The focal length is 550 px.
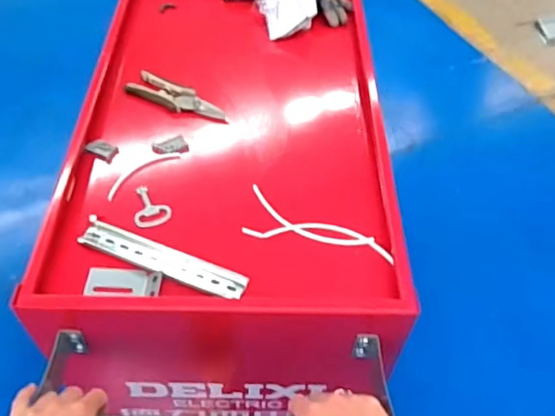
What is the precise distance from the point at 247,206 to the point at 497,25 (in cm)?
222.0

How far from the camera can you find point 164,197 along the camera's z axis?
698 mm

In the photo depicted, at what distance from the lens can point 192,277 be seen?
2.023ft

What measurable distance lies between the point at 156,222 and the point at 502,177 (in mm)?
1640

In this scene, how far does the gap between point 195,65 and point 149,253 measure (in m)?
0.408

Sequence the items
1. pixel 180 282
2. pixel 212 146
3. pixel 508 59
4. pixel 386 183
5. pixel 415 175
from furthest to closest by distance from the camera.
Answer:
pixel 508 59 > pixel 415 175 > pixel 212 146 > pixel 386 183 > pixel 180 282

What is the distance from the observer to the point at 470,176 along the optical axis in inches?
79.88

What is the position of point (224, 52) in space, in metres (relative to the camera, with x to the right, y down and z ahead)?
(-0.091, -0.267, 0.942)

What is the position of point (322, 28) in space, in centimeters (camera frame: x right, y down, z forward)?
(7.8, -30.7, 94.3)

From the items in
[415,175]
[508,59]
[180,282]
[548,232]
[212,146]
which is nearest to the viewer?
[180,282]

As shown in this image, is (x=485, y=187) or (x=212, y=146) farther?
(x=485, y=187)

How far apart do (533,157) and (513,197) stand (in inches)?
7.84

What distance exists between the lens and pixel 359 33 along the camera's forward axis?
0.882m

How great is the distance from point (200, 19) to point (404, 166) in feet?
4.222

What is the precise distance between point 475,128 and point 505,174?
0.817 ft

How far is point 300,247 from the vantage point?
0.656 m

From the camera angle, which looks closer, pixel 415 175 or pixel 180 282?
pixel 180 282

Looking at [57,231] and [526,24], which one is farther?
[526,24]

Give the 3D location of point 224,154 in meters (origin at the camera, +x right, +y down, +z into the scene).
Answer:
(-0.072, -0.073, 0.750)

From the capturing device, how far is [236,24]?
964mm

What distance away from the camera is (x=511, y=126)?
2111mm

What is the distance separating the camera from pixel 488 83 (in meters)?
2.179

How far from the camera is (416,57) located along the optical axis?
89.61 inches
